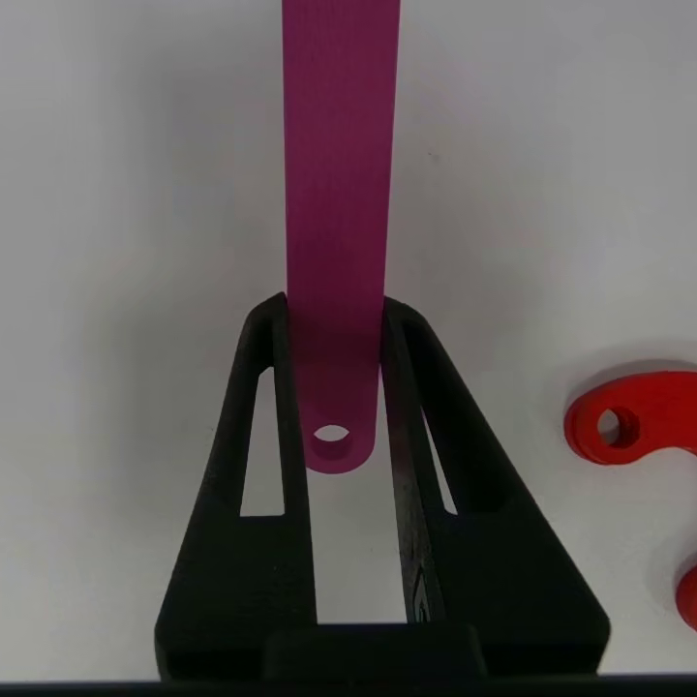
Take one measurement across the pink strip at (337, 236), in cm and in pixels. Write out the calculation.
True span ≈ 1.8 cm
Endpoints: (287, 236), (385, 236)
Span in the image = 385 - 287 = 98 px
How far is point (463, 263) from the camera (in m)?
0.16
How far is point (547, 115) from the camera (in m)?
0.16
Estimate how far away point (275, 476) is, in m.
0.16
